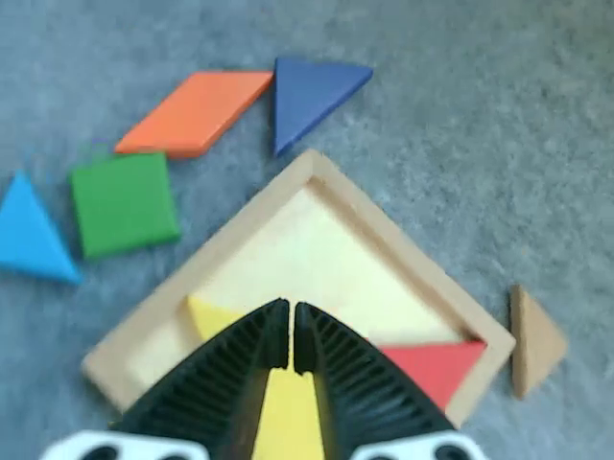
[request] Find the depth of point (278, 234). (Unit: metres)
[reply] 0.180 m
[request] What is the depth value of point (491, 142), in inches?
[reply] 8.5 in
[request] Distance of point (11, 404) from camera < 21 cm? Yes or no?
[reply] Yes
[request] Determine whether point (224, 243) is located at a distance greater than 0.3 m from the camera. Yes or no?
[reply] No
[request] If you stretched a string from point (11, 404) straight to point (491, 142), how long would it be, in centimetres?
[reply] 22.8 cm
